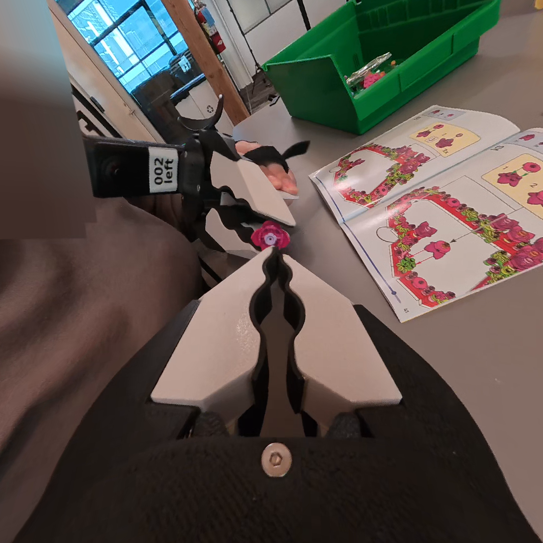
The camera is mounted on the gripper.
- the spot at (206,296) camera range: 10 cm
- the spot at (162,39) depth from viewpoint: 435 cm
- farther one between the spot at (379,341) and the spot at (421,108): the spot at (421,108)
